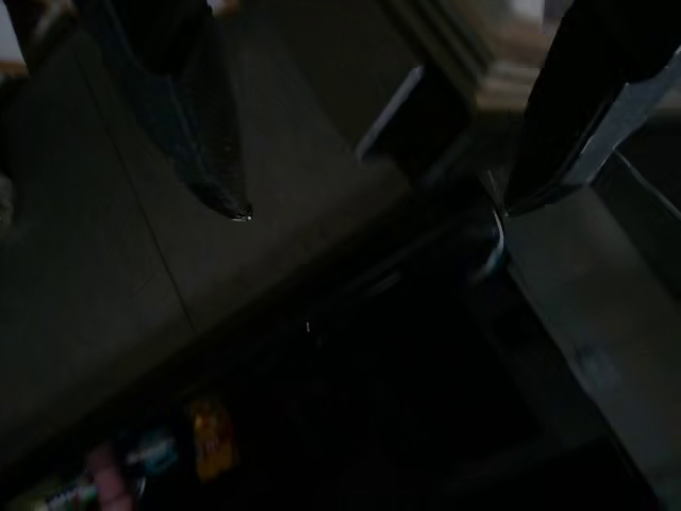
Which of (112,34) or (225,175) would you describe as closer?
(112,34)

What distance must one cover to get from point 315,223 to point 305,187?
2.08 inches

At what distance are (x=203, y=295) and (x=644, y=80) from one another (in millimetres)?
604

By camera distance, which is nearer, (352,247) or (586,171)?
(586,171)

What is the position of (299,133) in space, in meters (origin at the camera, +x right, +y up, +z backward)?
(-0.059, 0.185, -0.600)

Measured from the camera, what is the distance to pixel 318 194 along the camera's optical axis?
0.583 metres

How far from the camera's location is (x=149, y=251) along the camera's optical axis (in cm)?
67.3

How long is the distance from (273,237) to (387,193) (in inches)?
6.62

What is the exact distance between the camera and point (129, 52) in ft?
0.206

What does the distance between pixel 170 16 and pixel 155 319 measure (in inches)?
24.83

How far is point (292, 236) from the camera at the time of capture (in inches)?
22.95

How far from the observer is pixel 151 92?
6.7 cm

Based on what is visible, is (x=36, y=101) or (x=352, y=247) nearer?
(x=352, y=247)

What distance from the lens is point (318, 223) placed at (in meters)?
0.578

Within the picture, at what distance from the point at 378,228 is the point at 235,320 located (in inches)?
9.50

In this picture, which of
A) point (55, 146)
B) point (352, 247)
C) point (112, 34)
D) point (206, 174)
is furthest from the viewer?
point (55, 146)

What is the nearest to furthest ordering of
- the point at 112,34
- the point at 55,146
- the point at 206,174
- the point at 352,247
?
the point at 112,34, the point at 206,174, the point at 352,247, the point at 55,146

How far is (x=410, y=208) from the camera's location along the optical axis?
0.538 meters

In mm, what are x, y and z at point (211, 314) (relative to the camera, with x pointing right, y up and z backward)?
(-186, -73, -607)

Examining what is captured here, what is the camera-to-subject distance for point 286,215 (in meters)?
0.591

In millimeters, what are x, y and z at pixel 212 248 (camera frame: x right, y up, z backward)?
(-187, 22, -614)

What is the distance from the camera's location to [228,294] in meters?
0.603

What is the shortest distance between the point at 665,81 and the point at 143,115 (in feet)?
0.280
